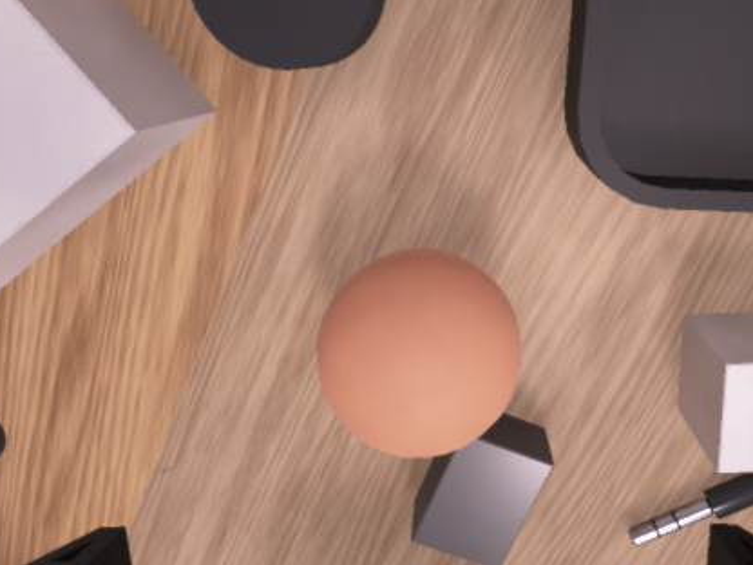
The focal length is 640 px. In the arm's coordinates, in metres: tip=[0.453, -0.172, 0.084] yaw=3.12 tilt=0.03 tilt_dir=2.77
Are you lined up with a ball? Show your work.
Ball: pixel (419, 352)
Going straight down, the gripper lands at: (427, 421)
Offset right in the image ≈ -0.001 m
Offset up in the image ≈ 0.018 m
Image right, in the arm's axes = (cos(yaw), sin(yaw)) = (cos(3.12), sin(3.12)) = (-1.000, 0.022)
Image up, in the arm's axes = (-sin(yaw), cos(yaw)) = (-0.022, -1.000)
Move = offset right * image right + offset up * image up = -0.001 * (-1.000, 0.022) + 0.018 * (-0.022, -1.000) = (0.001, -0.018) m
Goal = tip + move = (0.453, -0.172) + (0.001, -0.018) = (0.454, -0.190) m
Length of the move = sqrt(0.001^2 + (-0.018)^2) = 0.018 m
Lined up (within 0.02 m)? 0.018 < 0.02, so yes
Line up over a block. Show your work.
Block: pixel (482, 491)
Going straight down, the gripper lands at: (427, 421)
Offset right in the image ≈ 0.014 m
Offset up in the image ≈ -0.048 m
Image right, in the arm's axes = (cos(yaw), sin(yaw)) = (cos(3.12), sin(3.12)) = (-1.000, 0.022)
Image up, in the arm's axes = (-sin(yaw), cos(yaw)) = (-0.022, -1.000)
Move = offset right * image right + offset up * image up = 0.014 * (-1.000, 0.022) + (-0.048) * (-0.022, -1.000) = (-0.013, 0.048) m
Goal = tip + move = (0.453, -0.172) + (-0.013, 0.048) = (0.440, -0.124) m
Length of the move = sqrt((-0.013)^2 + 0.048^2) = 0.050 m
Lined up before the move (within 0.02 m)? 0.050 >= 0.02, so no
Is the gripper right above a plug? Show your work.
Plug: pixel (714, 502)
Going straight down, the gripper lands at: (427, 421)
Offset right in the image ≈ 0.094 m
Offset up in the image ≈ -0.064 m
Image right, in the arm's axes = (cos(yaw), sin(yaw)) = (cos(3.12), sin(3.12)) = (-1.000, 0.022)
Image up, in the arm's axes = (-sin(yaw), cos(yaw)) = (-0.022, -1.000)
Move = offset right * image right + offset up * image up = 0.094 * (-1.000, 0.022) + (-0.064) * (-0.022, -1.000) = (-0.093, 0.066) m
Goal = tip + move = (0.453, -0.172) + (-0.093, 0.066) = (0.360, -0.106) m
Length of the move = sqrt((-0.093)^2 + 0.066^2) = 0.114 m
Lined up (within 0.02 m)? 0.114 >= 0.02, so no
